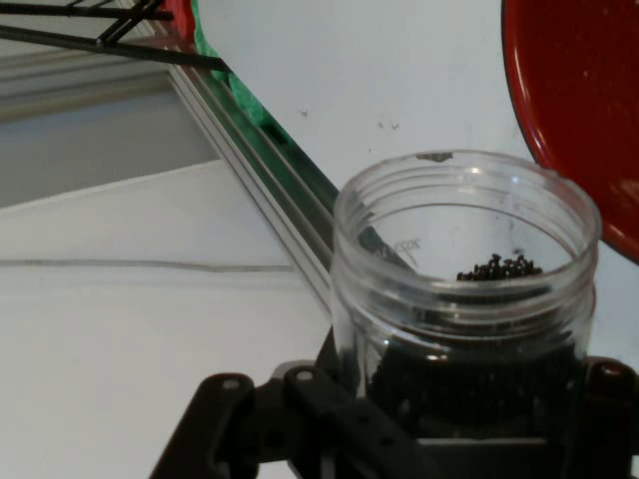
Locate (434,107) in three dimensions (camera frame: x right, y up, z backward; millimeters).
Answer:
(70, 80, -368)

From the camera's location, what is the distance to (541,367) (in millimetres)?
133

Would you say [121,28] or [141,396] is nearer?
[141,396]

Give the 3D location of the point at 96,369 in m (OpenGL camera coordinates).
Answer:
(-0.231, -0.135, -0.629)

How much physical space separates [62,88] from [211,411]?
3.271 ft

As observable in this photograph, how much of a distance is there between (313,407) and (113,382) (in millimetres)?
547

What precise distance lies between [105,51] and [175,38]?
33.3cm

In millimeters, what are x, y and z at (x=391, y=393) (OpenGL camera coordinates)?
(17, -36, -140)

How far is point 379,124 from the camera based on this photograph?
430 millimetres

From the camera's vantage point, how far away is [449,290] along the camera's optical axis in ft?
0.421

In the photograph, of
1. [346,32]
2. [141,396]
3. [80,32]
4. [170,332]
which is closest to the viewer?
[346,32]

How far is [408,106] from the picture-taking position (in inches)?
15.45

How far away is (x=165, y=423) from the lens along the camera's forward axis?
585 mm

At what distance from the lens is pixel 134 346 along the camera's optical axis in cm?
65.3

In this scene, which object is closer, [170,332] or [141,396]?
[141,396]

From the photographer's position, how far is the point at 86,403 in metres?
0.598

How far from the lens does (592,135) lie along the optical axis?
218 mm

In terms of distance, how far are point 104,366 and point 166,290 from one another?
117 millimetres

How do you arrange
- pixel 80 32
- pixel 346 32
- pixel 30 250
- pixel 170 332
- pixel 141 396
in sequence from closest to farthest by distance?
pixel 346 32 < pixel 141 396 < pixel 170 332 < pixel 30 250 < pixel 80 32

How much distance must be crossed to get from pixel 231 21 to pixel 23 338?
0.407 metres

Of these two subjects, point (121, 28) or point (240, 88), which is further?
point (240, 88)

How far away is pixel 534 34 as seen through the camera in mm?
215

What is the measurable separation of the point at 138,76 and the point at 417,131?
2.558 feet
